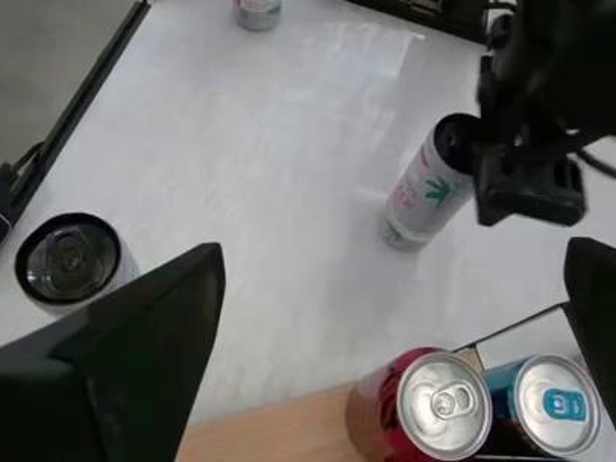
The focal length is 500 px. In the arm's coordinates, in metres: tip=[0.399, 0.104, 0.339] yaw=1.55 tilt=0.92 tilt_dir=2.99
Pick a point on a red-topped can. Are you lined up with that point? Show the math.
Red-topped can: pixel (419, 403)
Spot straight below the gripper: (288, 424)
Error right in the image ≈ 0.061 m
Error up in the image ≈ -0.001 m
Image right, in the arm's axes = (cos(yaw), sin(yaw)) = (cos(1.55), sin(1.55)) = (0.021, 1.000)
Image up, in the arm's axes = (-sin(yaw), cos(yaw)) = (-1.000, 0.021)
Move = error right × image right + error up × image up = 0.061 × (0.021, 1.000) + (-0.001) × (-1.000, 0.021) = (0.002, 0.061) m
Target = tip + move = (0.399, 0.104) + (0.002, 0.061) = (0.401, 0.165) m
Distance to move = √(0.002² + 0.061²) = 0.061 m
Lined up (within 0.02 m)? 0.061 ≥ 0.02, so no
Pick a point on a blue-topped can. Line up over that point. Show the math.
Blue-topped can: pixel (540, 386)
Spot straight below the gripper: (288, 424)
Error right in the image ≈ 0.128 m
Error up in the image ≈ 0.008 m
Image right, in the arm's axes = (cos(yaw), sin(yaw)) = (cos(1.55), sin(1.55)) = (0.021, 1.000)
Image up, in the arm's axes = (-sin(yaw), cos(yaw)) = (-1.000, 0.021)
Move = error right × image right + error up × image up = 0.128 × (0.021, 1.000) + 0.008 × (-1.000, 0.021) = (-0.005, 0.128) m
Target = tip + move = (0.399, 0.104) + (-0.005, 0.128) = (0.394, 0.232) m
Distance to move = √((-0.005)² + 0.128²) = 0.128 m
Lined up before the move (within 0.02 m)? 0.128 ≥ 0.02, so no
